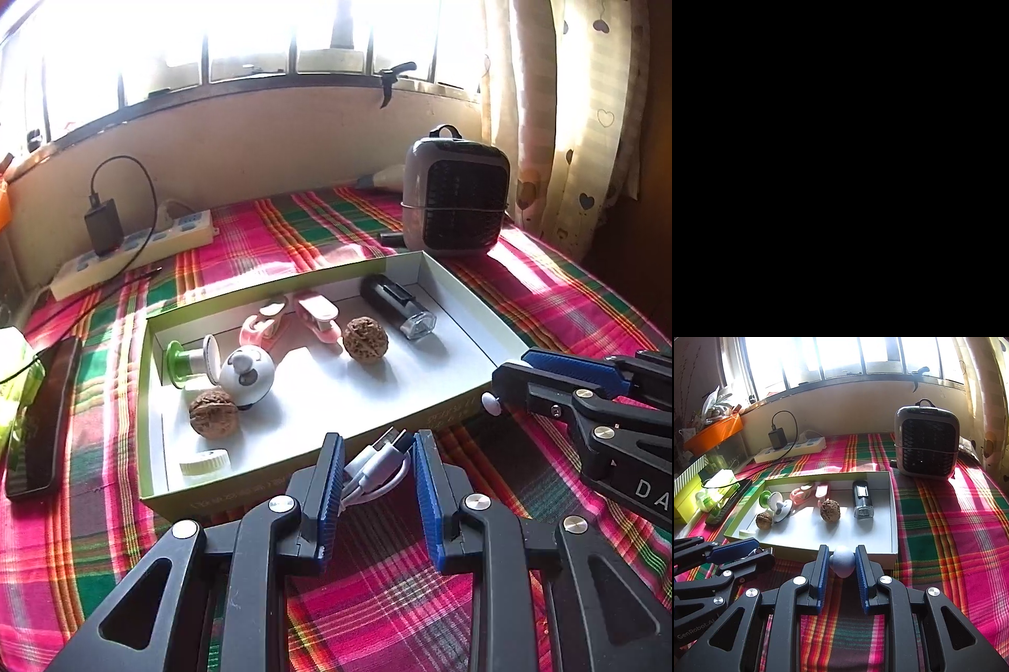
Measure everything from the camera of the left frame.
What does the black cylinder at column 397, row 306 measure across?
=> 2.6 centimeters
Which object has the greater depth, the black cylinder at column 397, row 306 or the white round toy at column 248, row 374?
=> The black cylinder
